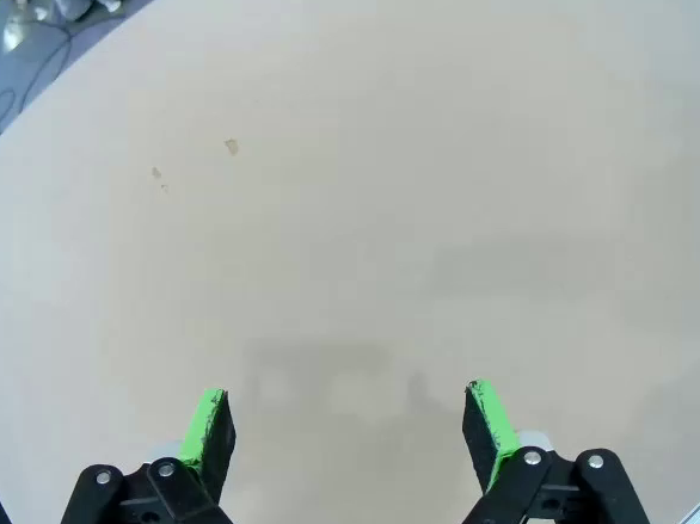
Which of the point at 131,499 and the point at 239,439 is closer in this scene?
the point at 131,499

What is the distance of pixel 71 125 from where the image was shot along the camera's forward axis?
0.28 metres

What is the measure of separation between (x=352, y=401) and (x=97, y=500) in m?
0.17

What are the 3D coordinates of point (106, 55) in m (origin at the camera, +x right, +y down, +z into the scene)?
(-0.202, -0.171, 0.290)

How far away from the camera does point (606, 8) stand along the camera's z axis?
25.7 cm

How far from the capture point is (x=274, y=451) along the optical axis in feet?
0.77

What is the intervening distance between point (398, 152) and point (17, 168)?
0.32 metres

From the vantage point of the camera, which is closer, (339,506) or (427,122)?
(339,506)

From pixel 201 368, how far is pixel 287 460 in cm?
7.5

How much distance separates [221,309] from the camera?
0.820 ft

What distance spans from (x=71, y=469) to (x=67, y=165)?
23.0cm

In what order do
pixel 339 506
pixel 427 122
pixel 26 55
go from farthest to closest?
1. pixel 26 55
2. pixel 427 122
3. pixel 339 506

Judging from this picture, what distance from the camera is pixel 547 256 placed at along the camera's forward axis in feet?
0.77

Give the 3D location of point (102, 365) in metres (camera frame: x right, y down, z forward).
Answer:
(-0.167, 0.069, 0.253)

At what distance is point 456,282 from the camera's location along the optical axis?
239 mm

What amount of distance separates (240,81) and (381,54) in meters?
0.10

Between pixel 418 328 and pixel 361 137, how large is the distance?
4.69 inches

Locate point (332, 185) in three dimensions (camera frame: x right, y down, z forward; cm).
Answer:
(-1.0, -4.5, 25.4)

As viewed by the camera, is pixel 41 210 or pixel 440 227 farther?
pixel 41 210

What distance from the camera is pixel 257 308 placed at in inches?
9.76

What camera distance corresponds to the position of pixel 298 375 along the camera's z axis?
0.24 metres

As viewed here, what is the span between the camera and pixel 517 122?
9.82 inches

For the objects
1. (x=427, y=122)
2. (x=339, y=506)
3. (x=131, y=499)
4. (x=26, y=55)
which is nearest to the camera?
(x=131, y=499)
